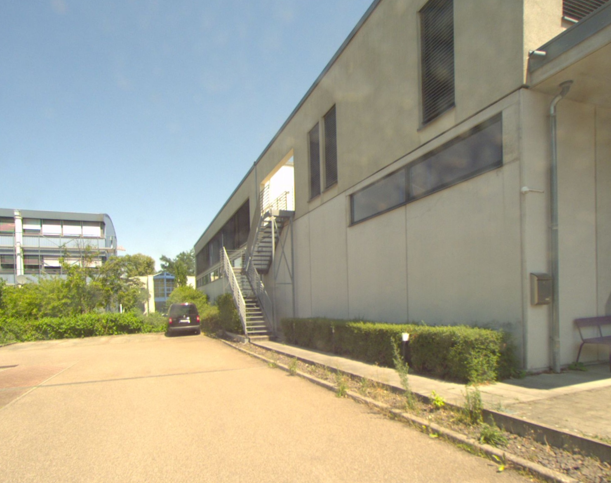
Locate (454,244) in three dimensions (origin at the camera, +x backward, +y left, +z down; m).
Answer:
(-7.64, -2.95, 0.10)

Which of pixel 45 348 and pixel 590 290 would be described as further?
pixel 45 348

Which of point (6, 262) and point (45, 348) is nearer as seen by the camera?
point (45, 348)

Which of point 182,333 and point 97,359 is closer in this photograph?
point 97,359

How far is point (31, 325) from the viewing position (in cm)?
2091

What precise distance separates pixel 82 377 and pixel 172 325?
10.2 m

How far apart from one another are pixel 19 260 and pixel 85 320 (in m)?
13.6

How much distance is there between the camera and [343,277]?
11.8 meters

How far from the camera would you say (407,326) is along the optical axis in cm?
874

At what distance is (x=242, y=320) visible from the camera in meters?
14.7

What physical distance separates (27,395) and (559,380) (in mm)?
10226

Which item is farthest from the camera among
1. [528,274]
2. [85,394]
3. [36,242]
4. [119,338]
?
[36,242]

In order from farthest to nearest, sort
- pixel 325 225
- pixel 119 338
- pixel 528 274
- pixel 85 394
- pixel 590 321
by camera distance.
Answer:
1. pixel 119 338
2. pixel 325 225
3. pixel 85 394
4. pixel 590 321
5. pixel 528 274

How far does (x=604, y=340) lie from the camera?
667cm

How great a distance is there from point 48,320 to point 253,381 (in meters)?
19.1

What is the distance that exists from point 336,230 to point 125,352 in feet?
32.9

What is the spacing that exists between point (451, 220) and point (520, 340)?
2.72 m

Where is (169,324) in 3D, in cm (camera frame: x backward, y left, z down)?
(-1962, 739, 448)

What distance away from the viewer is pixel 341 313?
463 inches

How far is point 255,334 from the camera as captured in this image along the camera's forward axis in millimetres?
14338

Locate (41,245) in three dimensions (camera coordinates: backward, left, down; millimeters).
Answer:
(-31524, 22223, 454)

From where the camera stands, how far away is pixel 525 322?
19.8 feet

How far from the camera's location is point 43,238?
31.7 meters
